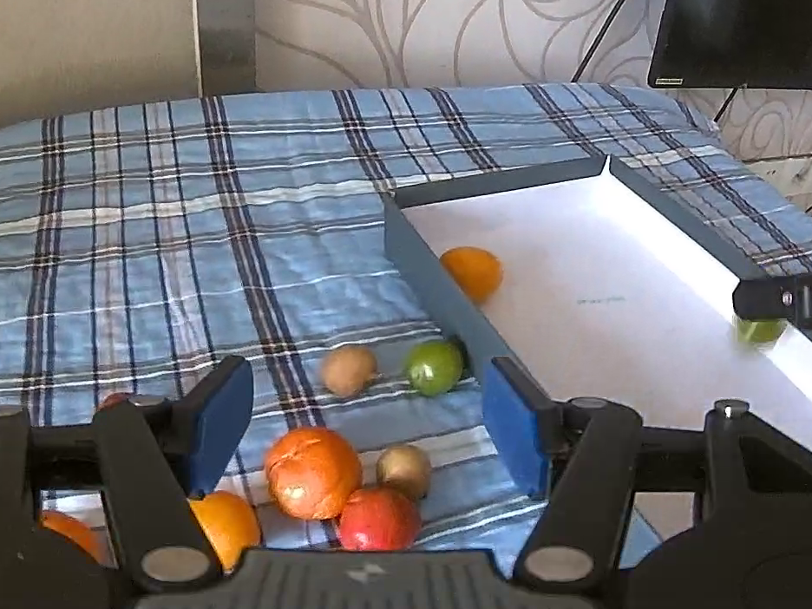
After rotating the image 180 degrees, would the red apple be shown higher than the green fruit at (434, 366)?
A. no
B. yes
B
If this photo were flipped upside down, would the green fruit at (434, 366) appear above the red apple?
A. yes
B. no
B
